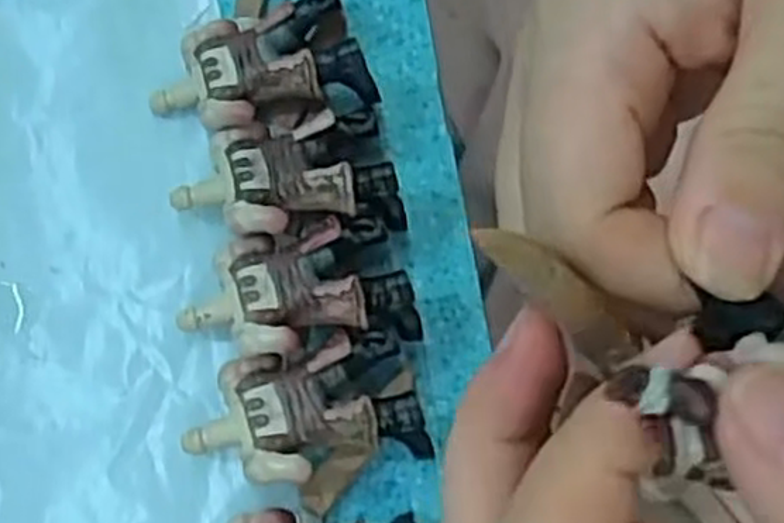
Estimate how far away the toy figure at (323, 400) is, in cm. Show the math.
Edges: (181, 440), (415, 392)
Physical size ~ 6.2 cm
Apparent size = sqrt((415 - 181)**2 + (440 - 392)**2) = 239 px
Focal length ~ 980 px
Depth = focal length * physical size / apparent size = 980 * 6.2 / 239 = 25.4 cm
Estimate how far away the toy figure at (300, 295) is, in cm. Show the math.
Edges: (178, 319), (415, 300)
Physical size ~ 6.3 cm
Apparent size = sqrt((415 - 178)**2 + (319 - 300)**2) = 238 px
Depth = focal length * physical size / apparent size = 980 * 6.3 / 238 = 25.9 cm
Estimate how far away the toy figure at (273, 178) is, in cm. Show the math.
Edges: (171, 193), (406, 215)
Physical size ~ 6.5 cm
Apparent size = sqrt((406 - 171)**2 + (215 - 193)**2) = 236 px
Depth = focal length * physical size / apparent size = 980 * 6.5 / 236 = 27.0 cm
